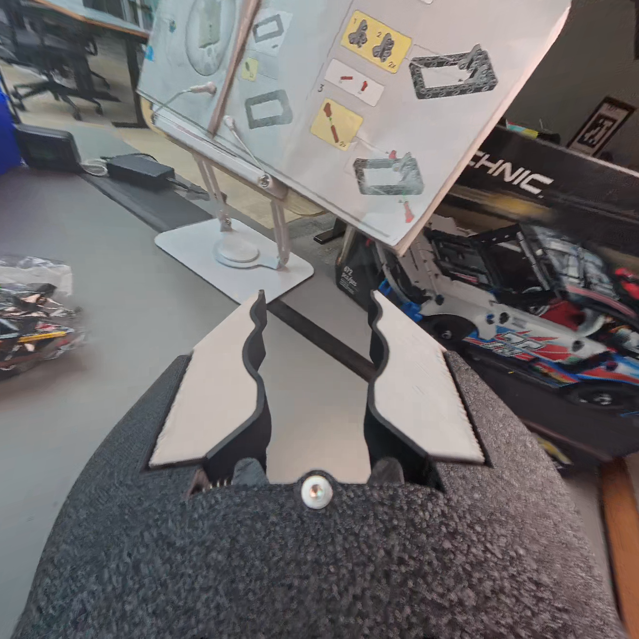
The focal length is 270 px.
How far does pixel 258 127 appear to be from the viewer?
0.899 feet

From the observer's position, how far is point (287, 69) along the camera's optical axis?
25.3 centimetres

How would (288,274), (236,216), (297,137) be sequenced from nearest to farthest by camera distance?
(297,137) < (288,274) < (236,216)

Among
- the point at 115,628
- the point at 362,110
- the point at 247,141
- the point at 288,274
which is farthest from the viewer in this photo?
the point at 288,274

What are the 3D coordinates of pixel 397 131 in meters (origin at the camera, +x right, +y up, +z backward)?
(0.065, 0.157, -0.224)

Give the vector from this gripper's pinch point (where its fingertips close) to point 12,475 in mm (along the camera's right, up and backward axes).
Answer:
(-222, -127, -41)

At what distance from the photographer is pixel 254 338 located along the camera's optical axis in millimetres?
100

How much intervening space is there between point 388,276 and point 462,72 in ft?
0.702

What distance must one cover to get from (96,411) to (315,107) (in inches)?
13.22

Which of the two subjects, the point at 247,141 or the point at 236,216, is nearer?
the point at 247,141

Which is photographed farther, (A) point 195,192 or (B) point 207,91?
(A) point 195,192

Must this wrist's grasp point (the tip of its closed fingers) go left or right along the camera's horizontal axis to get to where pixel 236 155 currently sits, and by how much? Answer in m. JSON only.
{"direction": "left", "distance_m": 0.091}

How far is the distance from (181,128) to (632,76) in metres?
3.625

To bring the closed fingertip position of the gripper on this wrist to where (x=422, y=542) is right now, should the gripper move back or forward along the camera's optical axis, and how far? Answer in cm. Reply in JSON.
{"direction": "back", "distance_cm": 10.7}

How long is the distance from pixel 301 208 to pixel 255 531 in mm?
280

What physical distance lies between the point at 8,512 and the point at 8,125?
2.003 feet

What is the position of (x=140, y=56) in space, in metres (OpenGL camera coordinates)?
(-2.394, 3.517, -3.588)

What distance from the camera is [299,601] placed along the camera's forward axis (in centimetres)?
3.9

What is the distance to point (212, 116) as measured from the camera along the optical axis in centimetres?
29.9

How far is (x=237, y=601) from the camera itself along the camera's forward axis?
0.129ft

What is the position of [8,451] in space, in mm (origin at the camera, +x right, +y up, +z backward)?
(-235, -100, -203)

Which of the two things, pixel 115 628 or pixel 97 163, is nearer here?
pixel 115 628

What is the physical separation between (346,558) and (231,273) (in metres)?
0.407

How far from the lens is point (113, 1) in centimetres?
453.0

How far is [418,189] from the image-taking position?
220 mm

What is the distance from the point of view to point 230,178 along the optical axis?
2.418 meters

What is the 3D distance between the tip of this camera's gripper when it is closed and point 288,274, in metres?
0.302
